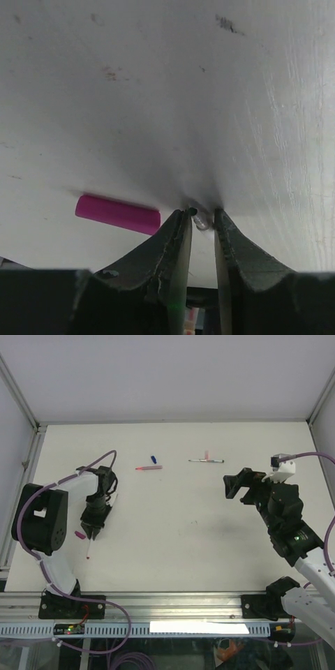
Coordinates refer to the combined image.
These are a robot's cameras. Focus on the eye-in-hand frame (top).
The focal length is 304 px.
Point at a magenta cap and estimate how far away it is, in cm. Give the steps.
Location: (117, 214)
Endpoints: (115, 225), (121, 202)
Span in pixels = sqrt((121 - 115)**2 + (225 - 202)**2) = 24 px
Real span ~ 1.2 cm
Distance = focal length * real span / span in pixels = 304 * 1.2 / 24 = 15.2 cm
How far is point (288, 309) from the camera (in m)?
0.031
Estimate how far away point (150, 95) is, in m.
0.087
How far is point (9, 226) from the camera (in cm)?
22.3
